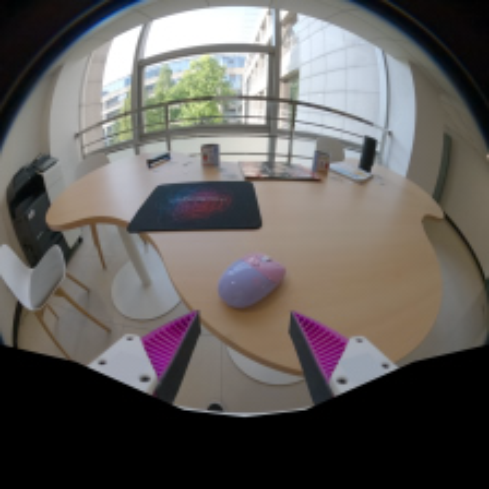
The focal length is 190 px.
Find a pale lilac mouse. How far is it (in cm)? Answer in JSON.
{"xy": [249, 278], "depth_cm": 23.6}
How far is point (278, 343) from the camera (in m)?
0.201
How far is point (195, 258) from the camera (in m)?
0.307
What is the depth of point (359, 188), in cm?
61.1
